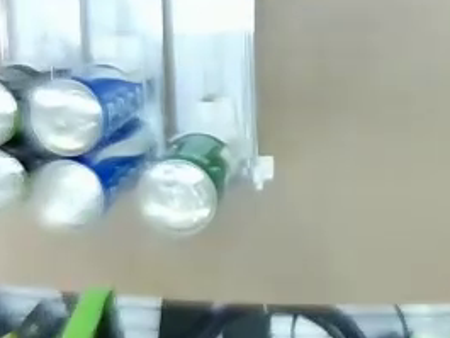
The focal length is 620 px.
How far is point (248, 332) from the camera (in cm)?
70.9
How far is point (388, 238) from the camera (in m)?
0.539
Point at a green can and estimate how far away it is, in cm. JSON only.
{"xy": [179, 189], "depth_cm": 38.6}
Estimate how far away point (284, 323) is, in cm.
71.3
